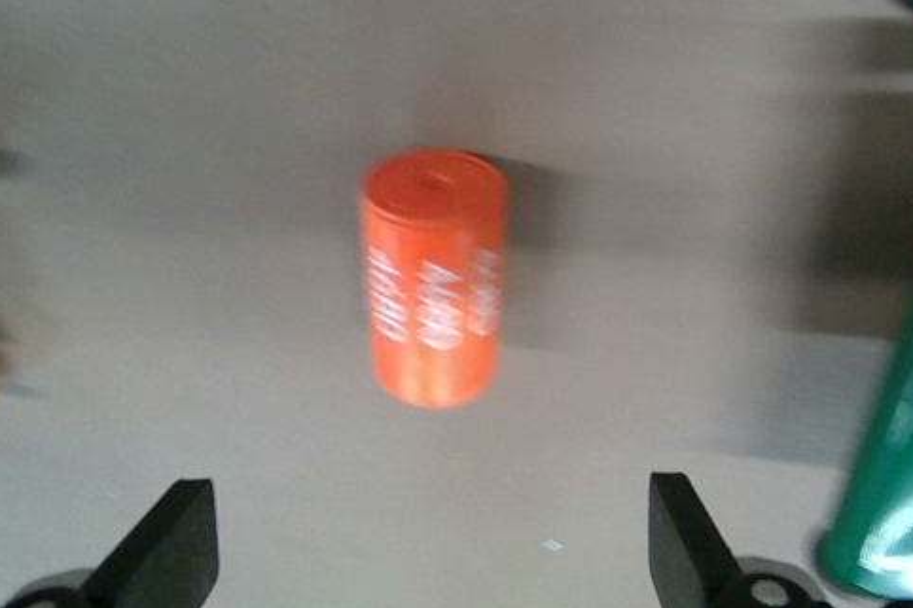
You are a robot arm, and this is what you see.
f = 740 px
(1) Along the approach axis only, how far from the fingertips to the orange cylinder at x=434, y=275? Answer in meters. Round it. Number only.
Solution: 0.07
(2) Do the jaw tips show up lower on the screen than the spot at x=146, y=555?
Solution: no
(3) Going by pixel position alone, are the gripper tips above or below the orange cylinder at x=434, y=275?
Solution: below
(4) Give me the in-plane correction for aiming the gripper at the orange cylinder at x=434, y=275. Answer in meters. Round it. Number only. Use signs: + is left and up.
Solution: (0.00, 0.04)
